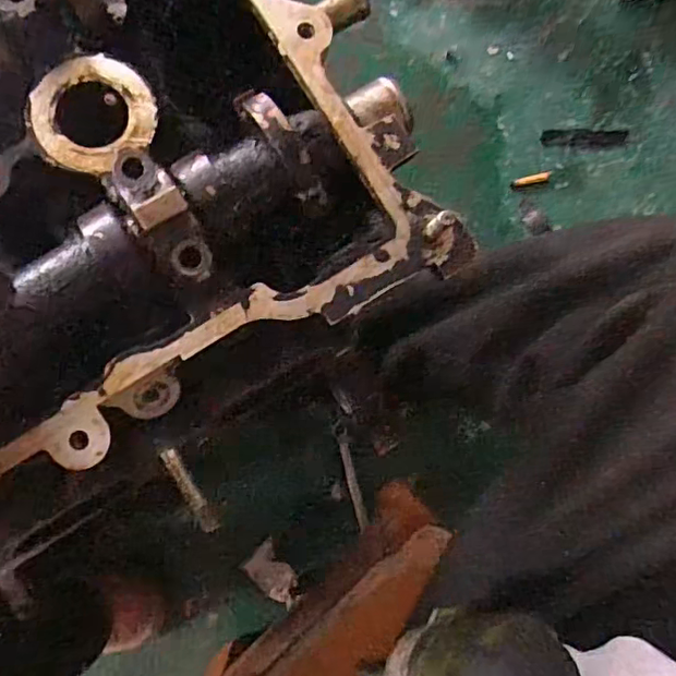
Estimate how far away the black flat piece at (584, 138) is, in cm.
74.0
